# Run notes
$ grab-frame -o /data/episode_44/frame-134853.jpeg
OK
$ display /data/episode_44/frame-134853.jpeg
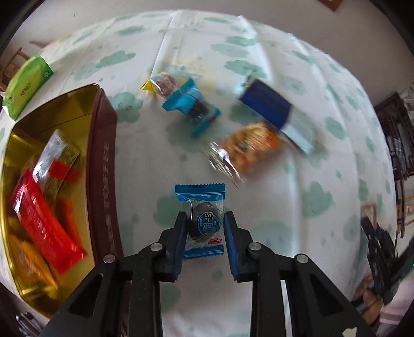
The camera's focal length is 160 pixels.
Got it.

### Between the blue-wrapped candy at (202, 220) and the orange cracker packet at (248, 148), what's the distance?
7.8 centimetres

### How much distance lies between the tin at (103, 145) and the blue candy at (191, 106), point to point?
8.7 centimetres

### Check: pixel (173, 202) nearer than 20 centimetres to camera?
Yes

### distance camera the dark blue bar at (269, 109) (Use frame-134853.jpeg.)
15.3 centimetres

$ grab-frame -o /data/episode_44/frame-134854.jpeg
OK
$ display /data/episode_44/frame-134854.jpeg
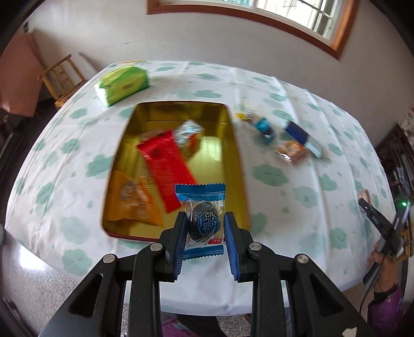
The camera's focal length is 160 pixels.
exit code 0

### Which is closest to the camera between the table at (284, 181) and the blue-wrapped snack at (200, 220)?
The blue-wrapped snack

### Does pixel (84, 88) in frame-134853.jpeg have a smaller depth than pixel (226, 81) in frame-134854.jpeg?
Yes

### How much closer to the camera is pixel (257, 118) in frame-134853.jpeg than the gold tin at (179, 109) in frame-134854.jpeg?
10.6 centimetres

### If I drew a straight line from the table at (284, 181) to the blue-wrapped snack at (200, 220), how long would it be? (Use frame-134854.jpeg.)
21.4 centimetres

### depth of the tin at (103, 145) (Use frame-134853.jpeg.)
11.5 centimetres

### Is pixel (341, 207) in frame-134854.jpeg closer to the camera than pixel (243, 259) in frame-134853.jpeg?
No

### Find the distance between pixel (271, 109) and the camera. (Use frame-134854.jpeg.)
37.9 centimetres

